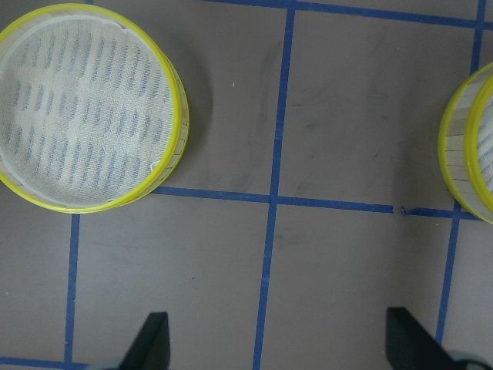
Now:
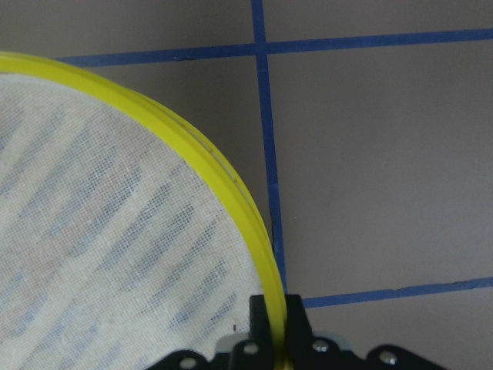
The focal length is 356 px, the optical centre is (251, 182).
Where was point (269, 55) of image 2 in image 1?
[484, 30]
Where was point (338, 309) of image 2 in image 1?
out of view
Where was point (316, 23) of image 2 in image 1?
out of view
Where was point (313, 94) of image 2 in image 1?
out of view
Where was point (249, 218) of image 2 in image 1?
moved
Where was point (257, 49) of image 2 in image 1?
[477, 24]
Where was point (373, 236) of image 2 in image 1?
out of view
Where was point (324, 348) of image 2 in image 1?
on the gripper
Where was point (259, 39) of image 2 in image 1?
[480, 18]
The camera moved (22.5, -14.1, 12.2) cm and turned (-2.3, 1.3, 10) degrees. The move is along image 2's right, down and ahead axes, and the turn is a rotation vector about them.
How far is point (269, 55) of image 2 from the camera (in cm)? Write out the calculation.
Same point in image 1: (484, 30)
Lens distortion: small
Without the rotation = (484, 30) rotated by (2.3, -1.3, -10) degrees = (446, -23)
Disparity in x = 446 - 269 = 177 px
Pixels from centre = 446 - 251 = 195 px
Depth = (focal length * move right - pixels from centre * move ahead) / disparity = (356 * 22.5 - 195 * 12.2) / 177 = (8010 - 2379) / 177 = 5631 / 177 = 31.8 cm
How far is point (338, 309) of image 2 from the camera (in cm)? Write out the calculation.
Same point in image 1: out of view, so can't triangulate
Depth ~ 34.4 cm
